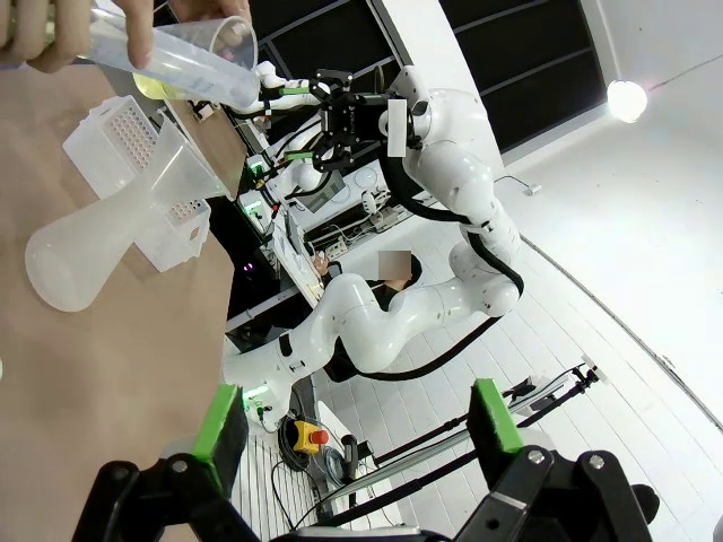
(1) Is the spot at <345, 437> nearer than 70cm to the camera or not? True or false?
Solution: False.
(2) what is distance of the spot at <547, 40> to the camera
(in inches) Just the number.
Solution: 149.9
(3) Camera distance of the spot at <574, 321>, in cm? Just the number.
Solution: 251.3
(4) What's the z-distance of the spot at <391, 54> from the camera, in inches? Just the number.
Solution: 157.7
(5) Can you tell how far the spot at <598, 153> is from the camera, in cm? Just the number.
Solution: 371.8
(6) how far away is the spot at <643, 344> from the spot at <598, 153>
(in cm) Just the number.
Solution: 256.8
